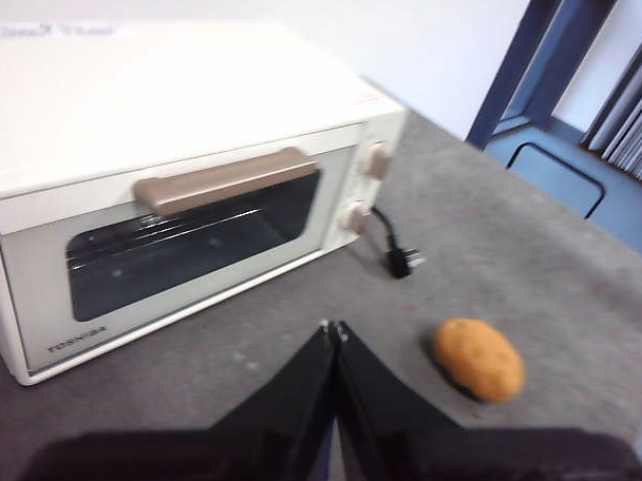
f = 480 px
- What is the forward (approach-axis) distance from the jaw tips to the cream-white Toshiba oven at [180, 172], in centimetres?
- 20.7 cm.
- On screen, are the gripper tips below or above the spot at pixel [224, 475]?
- In the frame, the gripper tips are above the spot at pixel [224, 475].
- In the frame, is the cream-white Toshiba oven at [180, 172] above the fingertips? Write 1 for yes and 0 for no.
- 1.
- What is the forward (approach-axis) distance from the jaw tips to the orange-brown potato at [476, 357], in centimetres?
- 28.8 cm.
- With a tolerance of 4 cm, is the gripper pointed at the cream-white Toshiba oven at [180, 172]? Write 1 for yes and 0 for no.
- 0
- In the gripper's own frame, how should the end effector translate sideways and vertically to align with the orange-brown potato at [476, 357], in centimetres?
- The in-plane displacement from the gripper axis to the orange-brown potato at [476, 357] amounts to 13.6 cm right and 19.5 cm down.
